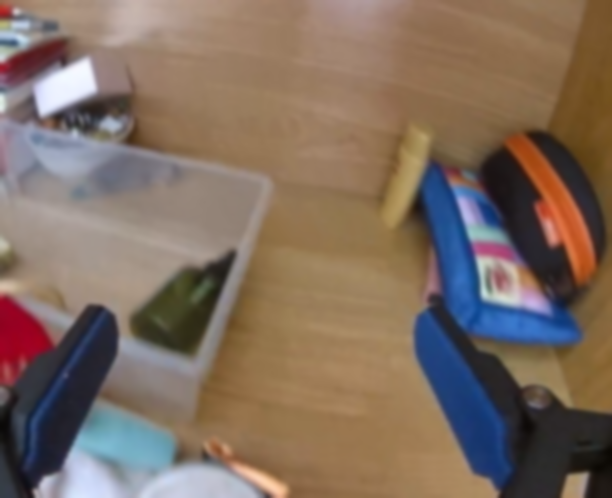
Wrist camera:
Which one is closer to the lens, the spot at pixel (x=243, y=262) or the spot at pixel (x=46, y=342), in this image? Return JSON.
{"answer": "spot at pixel (x=46, y=342)"}
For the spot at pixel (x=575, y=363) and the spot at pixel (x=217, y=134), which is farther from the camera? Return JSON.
{"answer": "spot at pixel (x=217, y=134)"}
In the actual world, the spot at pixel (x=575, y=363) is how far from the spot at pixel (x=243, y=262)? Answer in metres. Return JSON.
{"answer_m": 0.275}
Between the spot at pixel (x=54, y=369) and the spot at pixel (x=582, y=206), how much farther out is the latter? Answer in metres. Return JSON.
{"answer_m": 0.175}
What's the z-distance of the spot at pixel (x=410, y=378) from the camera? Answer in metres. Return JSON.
{"answer_m": 0.268}
